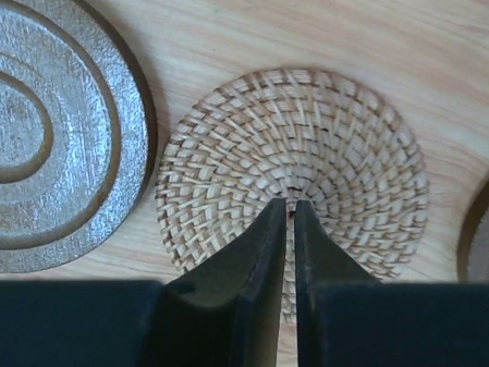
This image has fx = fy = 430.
Quick one: is the gripper right or left of the dark brown coaster seen at column 61, row 127 in the frame?

right

In this gripper-camera shot, is the tan woven coaster seen at column 295, row 135 positioned within 0.01 m of the fingertips, measured point to point?

no

